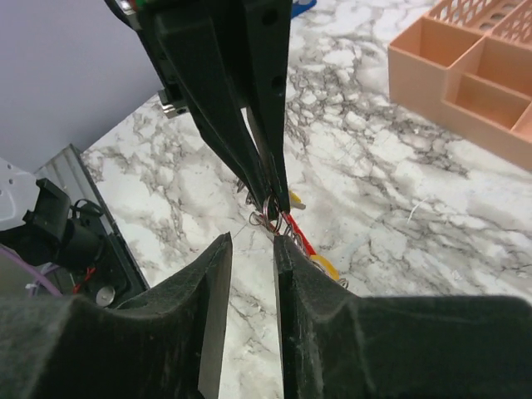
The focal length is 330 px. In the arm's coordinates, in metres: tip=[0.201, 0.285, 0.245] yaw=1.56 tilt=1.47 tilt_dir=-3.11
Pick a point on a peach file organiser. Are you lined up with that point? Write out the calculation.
Peach file organiser: at (460, 62)
Where the gripper would land if lowered vertically: (332, 336)
Gap right in the picture ≈ 0.185 m
Gap up in the picture ≈ 0.251 m
Picture right, in the arm's axes = (cos(yaw), sin(yaw)) = (cos(1.56), sin(1.56)) = (0.011, 1.000)
Picture up, in the arm's axes = (-sin(yaw), cos(yaw)) = (-1.000, 0.011)
Move = gap right * picture right + gap up * picture up = 0.185 * (0.011, 1.000) + 0.251 * (-1.000, 0.011) = (-0.249, 0.188) m
New position = tip + move = (0.201, 0.285) + (-0.249, 0.188) = (-0.048, 0.473) m
Distance to move = sqrt((-0.249)^2 + 0.188^2) = 0.312 m
Lined up (within 0.02 m)? 0.312 >= 0.02, so no
